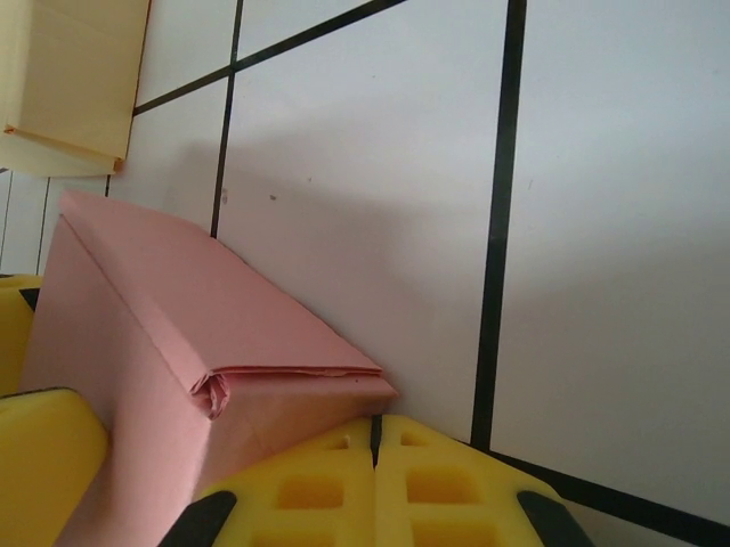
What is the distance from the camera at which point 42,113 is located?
0.18 metres

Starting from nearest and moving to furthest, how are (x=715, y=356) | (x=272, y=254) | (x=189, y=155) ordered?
(x=715, y=356) < (x=272, y=254) < (x=189, y=155)

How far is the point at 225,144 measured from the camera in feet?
0.49

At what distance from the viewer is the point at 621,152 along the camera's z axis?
73mm

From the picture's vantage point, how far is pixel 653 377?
6.7 centimetres

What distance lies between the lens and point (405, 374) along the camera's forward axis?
0.316 ft

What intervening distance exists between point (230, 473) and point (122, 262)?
54 millimetres

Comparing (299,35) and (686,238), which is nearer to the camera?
(686,238)

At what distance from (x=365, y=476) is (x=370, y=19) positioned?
0.343 feet

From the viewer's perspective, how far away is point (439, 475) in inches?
2.75

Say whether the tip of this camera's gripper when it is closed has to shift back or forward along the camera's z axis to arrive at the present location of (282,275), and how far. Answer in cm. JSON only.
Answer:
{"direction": "forward", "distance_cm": 3.2}

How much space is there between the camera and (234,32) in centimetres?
15.3

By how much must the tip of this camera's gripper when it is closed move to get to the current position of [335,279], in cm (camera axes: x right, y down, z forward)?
(-0.9, -3.4, 1.9)

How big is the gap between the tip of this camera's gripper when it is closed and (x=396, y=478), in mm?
27

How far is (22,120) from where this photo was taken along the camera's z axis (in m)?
0.17

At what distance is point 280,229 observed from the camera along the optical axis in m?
0.13

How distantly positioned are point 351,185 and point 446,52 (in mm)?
36

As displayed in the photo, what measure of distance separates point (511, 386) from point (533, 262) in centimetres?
2.3

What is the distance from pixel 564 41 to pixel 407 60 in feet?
0.12

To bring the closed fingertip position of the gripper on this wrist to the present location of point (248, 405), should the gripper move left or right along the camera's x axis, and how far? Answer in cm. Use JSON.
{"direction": "left", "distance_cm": 2.0}

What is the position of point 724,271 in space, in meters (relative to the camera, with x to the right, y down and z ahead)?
(0.051, -0.001, 0.063)

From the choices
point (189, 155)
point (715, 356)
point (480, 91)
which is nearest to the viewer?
point (715, 356)

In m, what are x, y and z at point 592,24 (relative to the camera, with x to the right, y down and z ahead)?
(0.040, -0.044, 0.077)

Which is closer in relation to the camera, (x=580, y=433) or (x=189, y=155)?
(x=580, y=433)

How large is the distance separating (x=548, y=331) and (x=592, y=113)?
0.04m

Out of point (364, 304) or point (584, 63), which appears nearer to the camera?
point (584, 63)

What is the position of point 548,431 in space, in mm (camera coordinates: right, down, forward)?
(31, 26, 76)
